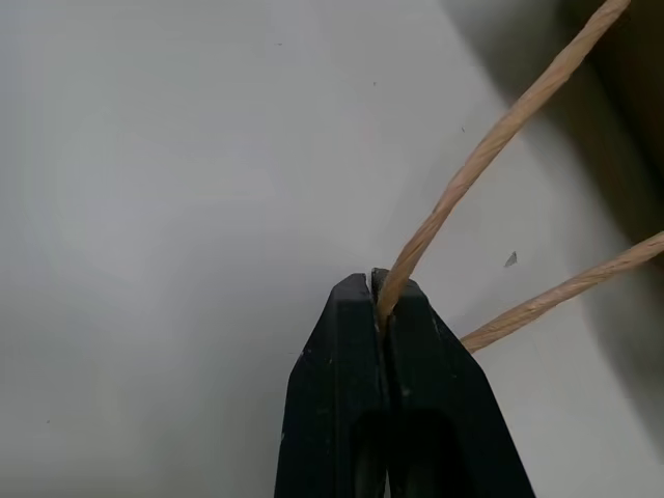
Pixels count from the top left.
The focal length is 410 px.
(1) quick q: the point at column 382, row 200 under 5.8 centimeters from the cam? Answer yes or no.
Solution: no
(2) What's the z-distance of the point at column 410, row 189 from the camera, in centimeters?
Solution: 10.9
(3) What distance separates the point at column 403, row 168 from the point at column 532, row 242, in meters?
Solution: 0.040
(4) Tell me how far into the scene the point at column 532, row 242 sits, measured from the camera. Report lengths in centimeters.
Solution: 11.0
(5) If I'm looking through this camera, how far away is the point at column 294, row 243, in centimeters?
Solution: 10.2
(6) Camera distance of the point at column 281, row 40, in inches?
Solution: 4.6
